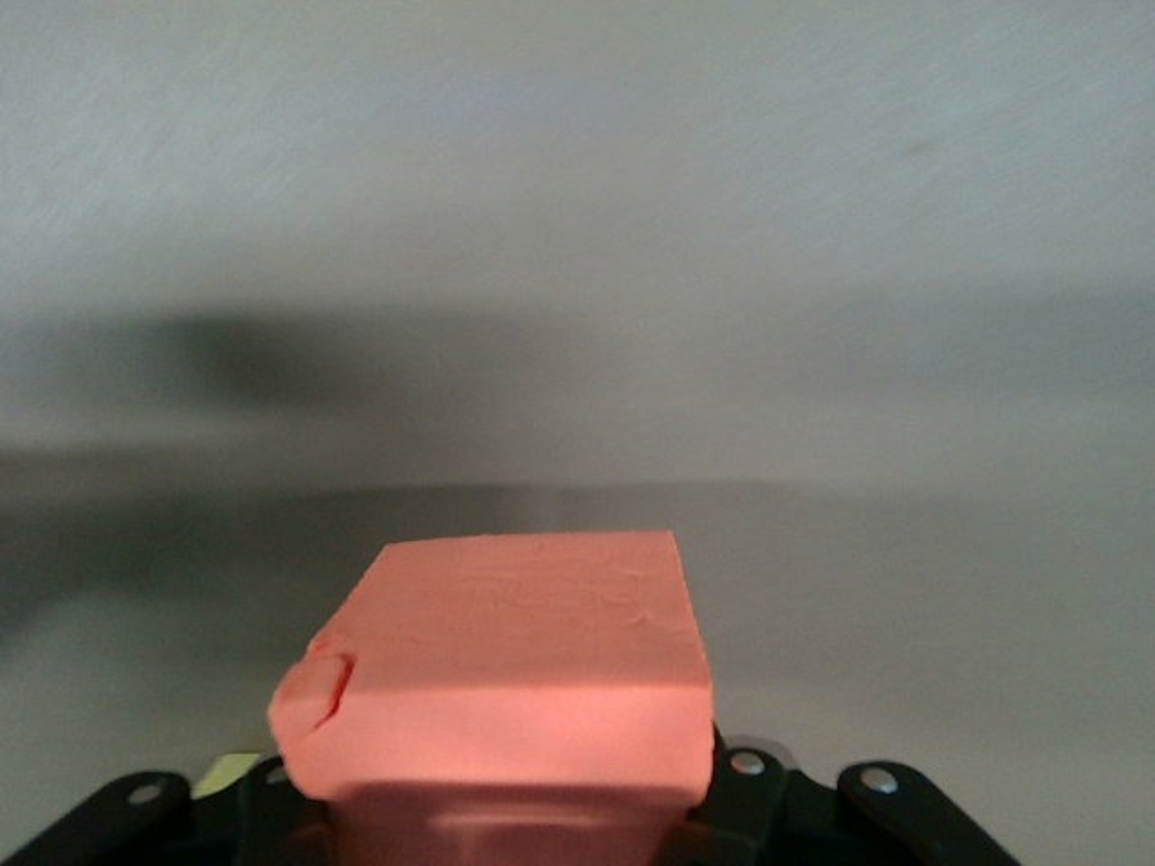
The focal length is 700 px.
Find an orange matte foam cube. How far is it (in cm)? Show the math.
Pixel: (498, 702)
Edge pixels: (273, 699), (710, 699)
Size in pixels = 710 − 273 = 437 px
Physical size ≈ 6.0 cm
Depth = focal length × physical size ÷ size in pixels = 700 × 6.0 ÷ 437 = 9.6 cm
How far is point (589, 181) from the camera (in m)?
0.195
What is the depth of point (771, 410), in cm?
21.0
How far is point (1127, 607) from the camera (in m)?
0.221
